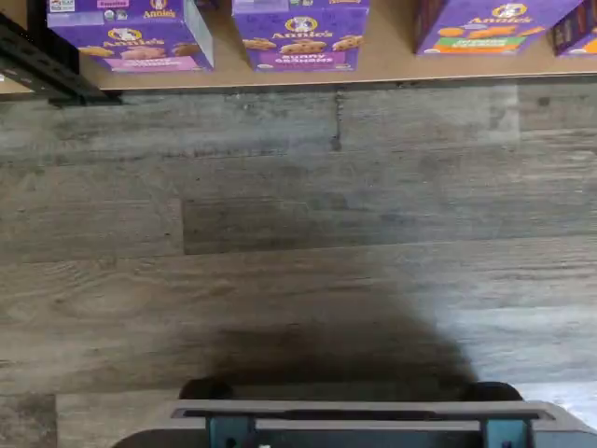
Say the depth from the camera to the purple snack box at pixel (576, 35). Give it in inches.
28.0 in
